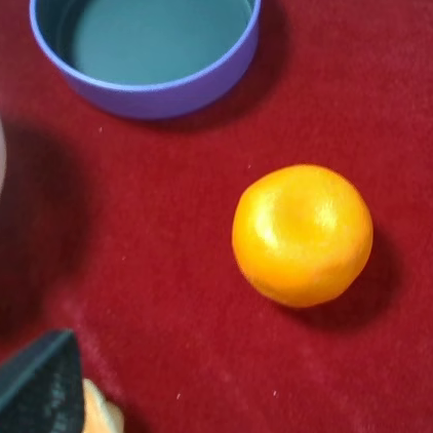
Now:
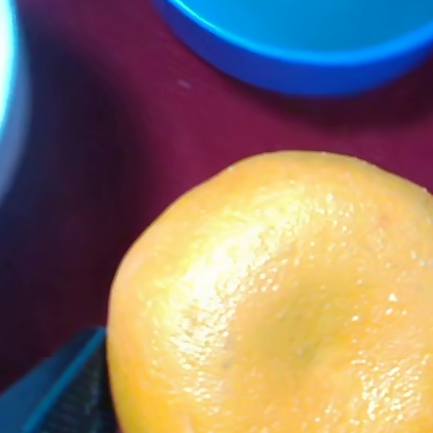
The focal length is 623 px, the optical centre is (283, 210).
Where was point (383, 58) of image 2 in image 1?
[203, 78]
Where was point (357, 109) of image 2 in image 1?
[208, 117]
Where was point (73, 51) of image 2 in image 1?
[31, 129]
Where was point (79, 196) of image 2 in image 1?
[50, 206]
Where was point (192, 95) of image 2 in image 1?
[107, 135]
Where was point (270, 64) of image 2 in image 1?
[141, 98]
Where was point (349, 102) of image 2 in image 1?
[203, 115]
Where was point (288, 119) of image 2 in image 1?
[168, 133]
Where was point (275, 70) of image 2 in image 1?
[146, 102]
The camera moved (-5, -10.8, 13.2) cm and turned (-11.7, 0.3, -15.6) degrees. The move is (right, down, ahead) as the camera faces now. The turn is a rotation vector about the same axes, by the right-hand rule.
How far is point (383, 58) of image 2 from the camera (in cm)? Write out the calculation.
Match in image 1: (203, 78)
Lens distortion: small
Without the rotation = (203, 78) rotated by (11.7, -0.3, 15.6) degrees = (253, -80)
Parallax in y = -80 - 58 = -138 px
Pixels from centre = -80 - 210 = -290 px
Depth = (focal length · move down - pixels from centre · move ahead) / parallax = (623 · (-10.8) - (-290) · 13.2) / (-138) = (-6728.4 - (-3828)) / (-138) = -2900.4 / (-138) = 21.0 cm
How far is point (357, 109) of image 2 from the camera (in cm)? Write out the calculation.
Match in image 1: (208, 117)
Lens distortion: small
Without the rotation = (208, 117) rotated by (11.7, -0.3, 15.6) degrees = (248, -36)
Parallax in y = -36 - 109 = -145 px
Pixels from centre = -36 - 210 = -246 px
Depth = (focal length · move down - pixels from centre · move ahead) / parallax = (623 · (-10.8) - (-246) · 13.2) / (-145) = (-6728.4 - (-3247.2)) / (-145) = -3481.2 / (-145) = 24.0 cm
